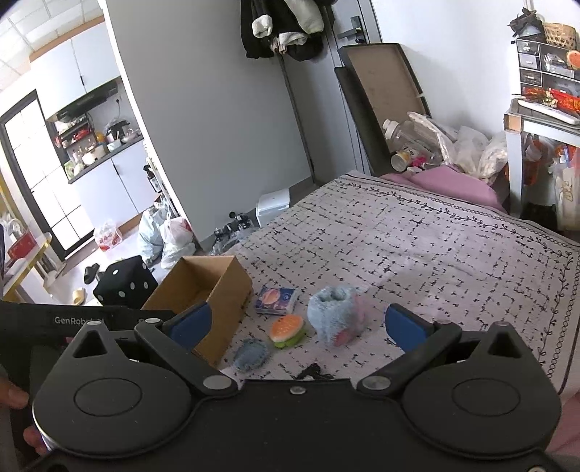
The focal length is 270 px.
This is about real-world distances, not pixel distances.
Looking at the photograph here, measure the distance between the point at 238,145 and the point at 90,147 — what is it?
1.792m

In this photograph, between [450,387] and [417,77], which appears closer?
[450,387]

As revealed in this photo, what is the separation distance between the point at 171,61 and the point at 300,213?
3.808ft

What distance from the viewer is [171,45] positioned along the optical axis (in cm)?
104.4

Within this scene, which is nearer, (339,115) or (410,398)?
(410,398)

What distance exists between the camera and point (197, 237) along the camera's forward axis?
1.549m

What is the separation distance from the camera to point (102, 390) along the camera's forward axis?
43 millimetres

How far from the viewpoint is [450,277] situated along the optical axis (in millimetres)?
402

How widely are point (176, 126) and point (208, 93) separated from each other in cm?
25.6

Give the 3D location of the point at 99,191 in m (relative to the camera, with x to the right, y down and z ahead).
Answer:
(-1.850, -0.444, 2.011)

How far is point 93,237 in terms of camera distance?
2.411 meters

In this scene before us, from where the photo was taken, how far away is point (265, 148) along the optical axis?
5.314 feet

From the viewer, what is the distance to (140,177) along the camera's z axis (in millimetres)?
2213

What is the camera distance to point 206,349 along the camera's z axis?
0.380 meters

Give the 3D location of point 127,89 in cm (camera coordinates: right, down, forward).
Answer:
(-93.6, -82.2, 110.4)

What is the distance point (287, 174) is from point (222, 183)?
458 millimetres

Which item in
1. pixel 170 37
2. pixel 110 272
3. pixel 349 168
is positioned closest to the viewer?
pixel 170 37

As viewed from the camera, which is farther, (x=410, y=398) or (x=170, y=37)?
(x=170, y=37)

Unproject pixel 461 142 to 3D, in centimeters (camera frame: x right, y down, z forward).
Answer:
(50.5, -29.7, 68.7)

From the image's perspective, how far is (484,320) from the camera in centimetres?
31.6

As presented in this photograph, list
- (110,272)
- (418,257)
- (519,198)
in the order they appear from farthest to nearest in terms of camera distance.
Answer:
(110,272), (519,198), (418,257)

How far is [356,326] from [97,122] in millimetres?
3061

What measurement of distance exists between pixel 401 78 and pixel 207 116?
101.6cm
